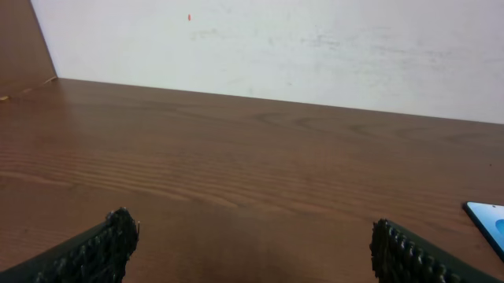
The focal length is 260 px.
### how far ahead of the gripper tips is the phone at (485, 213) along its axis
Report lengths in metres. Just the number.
0.187

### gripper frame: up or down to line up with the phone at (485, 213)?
down

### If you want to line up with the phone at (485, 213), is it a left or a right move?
right

